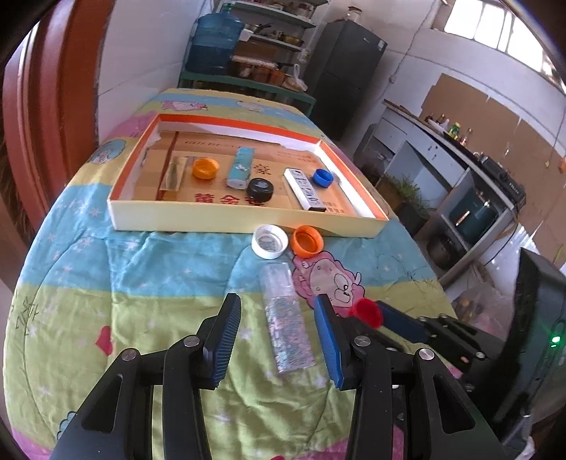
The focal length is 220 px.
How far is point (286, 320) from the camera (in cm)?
14.0
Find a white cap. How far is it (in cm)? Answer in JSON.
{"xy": [270, 241], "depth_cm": 19.7}
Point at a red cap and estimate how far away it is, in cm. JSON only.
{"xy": [368, 311], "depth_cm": 16.1}
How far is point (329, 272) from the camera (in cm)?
20.4
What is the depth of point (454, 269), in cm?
93.9
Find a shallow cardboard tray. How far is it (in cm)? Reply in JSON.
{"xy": [244, 221], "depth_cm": 18.8}
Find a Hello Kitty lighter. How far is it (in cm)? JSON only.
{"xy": [305, 189], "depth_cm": 26.5}
